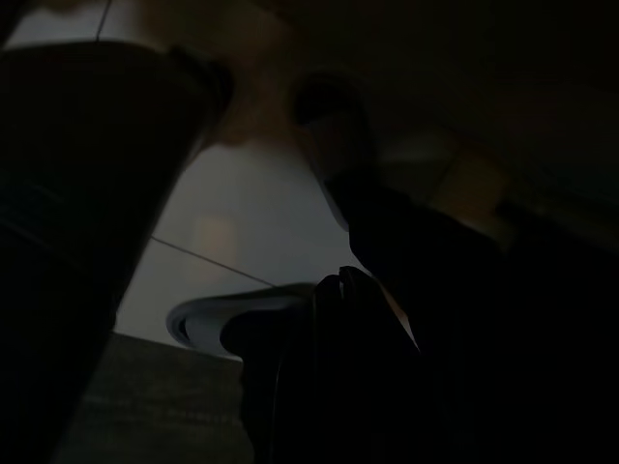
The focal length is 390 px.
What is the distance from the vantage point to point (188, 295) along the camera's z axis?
2.205 ft

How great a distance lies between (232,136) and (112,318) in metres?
0.451

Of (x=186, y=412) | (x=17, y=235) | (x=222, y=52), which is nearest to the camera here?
(x=17, y=235)

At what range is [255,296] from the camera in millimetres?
681

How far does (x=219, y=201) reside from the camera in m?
0.589

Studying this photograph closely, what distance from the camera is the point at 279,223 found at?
620 millimetres

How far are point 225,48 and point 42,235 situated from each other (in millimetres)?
455

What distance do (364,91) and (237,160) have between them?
7.91 inches

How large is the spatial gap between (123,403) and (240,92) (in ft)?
2.192

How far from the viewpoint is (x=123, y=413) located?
2.632ft

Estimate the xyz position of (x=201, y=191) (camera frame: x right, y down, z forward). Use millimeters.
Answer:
(-156, -46, 579)

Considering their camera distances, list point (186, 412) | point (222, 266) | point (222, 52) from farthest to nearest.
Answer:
point (186, 412) > point (222, 266) > point (222, 52)

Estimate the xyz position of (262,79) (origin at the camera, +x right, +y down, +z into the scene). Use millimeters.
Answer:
(-59, -187, 515)

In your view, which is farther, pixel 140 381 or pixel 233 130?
pixel 140 381

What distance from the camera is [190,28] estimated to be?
47.7 cm

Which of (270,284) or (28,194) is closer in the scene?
(28,194)

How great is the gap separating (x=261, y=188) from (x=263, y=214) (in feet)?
0.140

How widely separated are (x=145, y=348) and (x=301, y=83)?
56.7 centimetres

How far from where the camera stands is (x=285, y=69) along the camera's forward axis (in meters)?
0.513

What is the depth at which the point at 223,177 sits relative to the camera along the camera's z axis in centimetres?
57.2

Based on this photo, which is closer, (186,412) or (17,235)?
(17,235)

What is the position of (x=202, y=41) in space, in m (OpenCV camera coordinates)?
(-0.130, -0.224, 0.485)

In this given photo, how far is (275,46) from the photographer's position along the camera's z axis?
0.498 metres
